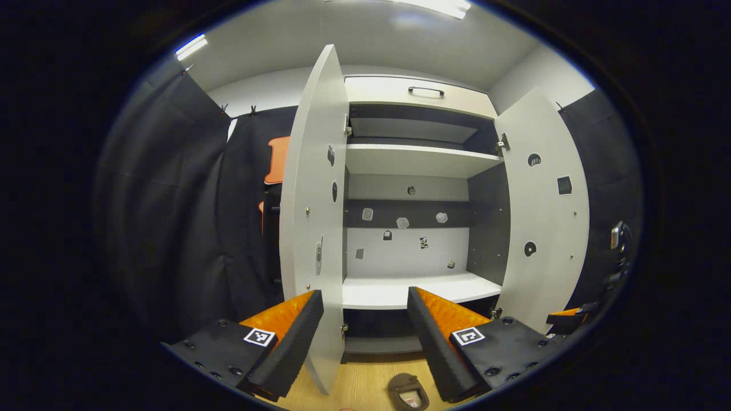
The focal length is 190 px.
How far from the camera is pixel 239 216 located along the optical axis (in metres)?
0.871

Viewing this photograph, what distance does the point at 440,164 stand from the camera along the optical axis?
21.25 inches

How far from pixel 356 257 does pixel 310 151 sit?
1.785ft

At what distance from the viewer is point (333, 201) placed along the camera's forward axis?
1.051ft

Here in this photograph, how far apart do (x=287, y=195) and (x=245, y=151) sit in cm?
106.4

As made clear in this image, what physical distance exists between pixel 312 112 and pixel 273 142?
0.914 m

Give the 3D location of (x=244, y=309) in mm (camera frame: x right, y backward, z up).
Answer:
(-750, -782, -710)

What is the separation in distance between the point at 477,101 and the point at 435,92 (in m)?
0.168

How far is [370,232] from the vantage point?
66.9 cm

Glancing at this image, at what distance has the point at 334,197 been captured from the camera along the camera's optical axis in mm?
332

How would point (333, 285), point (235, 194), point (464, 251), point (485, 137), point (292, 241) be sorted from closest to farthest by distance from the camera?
1. point (292, 241)
2. point (333, 285)
3. point (485, 137)
4. point (464, 251)
5. point (235, 194)

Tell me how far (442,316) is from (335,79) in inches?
16.51

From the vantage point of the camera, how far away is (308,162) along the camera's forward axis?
0.632 feet

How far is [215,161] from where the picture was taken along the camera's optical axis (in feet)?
2.652

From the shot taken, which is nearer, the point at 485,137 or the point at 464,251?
the point at 485,137

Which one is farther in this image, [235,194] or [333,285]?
[235,194]

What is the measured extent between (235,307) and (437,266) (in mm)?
1171

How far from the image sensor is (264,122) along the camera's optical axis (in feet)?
3.033

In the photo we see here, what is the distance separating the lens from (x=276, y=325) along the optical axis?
8.1cm

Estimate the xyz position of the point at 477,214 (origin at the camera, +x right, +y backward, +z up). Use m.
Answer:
(0.426, -0.601, -0.026)

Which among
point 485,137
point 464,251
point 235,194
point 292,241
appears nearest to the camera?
point 292,241

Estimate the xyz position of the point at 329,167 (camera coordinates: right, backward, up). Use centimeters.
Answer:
(-5.9, -29.3, 7.8)

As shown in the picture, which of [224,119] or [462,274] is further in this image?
[224,119]
